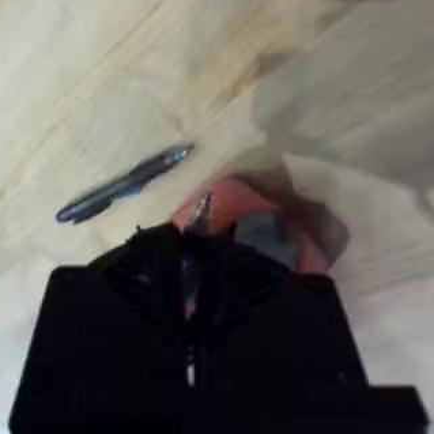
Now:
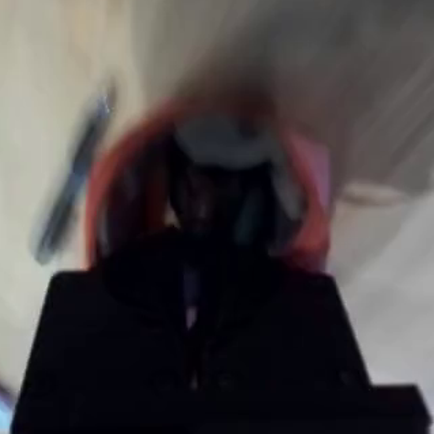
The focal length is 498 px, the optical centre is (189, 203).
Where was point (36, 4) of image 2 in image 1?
[166, 60]
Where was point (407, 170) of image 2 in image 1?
[370, 302]
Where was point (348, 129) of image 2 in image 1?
[346, 259]
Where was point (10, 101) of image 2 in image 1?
[103, 105]
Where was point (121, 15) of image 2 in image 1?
[228, 105]
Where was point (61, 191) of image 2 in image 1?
[108, 184]
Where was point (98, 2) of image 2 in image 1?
[216, 87]
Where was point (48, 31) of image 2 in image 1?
[165, 82]
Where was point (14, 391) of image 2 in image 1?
out of view
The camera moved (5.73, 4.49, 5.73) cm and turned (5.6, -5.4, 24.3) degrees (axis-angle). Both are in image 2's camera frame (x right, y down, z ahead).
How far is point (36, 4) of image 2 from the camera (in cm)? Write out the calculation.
Same point in image 1: (166, 60)
Lens distortion: small
Corrected for the turn = (166, 60) rotated by (-5.6, 5.4, -24.3) degrees = (166, 122)
Shift in x = 166 - 36 = 130 px
Pixels from centre = 166 - 189 = -23 px
Depth = (focal length * move right - pixels from centre * move ahead) / shift = (498 * 5.73 - (-23) * 5.73) / 130 = (2853.54 - (-131.79)) / 130 = 2985.33 / 130 = 23.0 cm
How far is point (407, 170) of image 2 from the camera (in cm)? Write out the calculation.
Same point in image 1: (370, 302)
Lens distortion: small
Corrected for the turn = (370, 302) rotated by (-5.6, 5.4, -24.3) degrees = (465, 258)
Shift in y = 258 - 170 = 88 px
Pixels from centre = 258 - 203 = 55 px
Depth = (focal length * move down - pixels from centre * move ahead) / shift = (498 * 4.49 - 55 * 5.73) / 88 = (2236.02 - 315.15) / 88 = 1920.87 / 88 = 21.8 cm
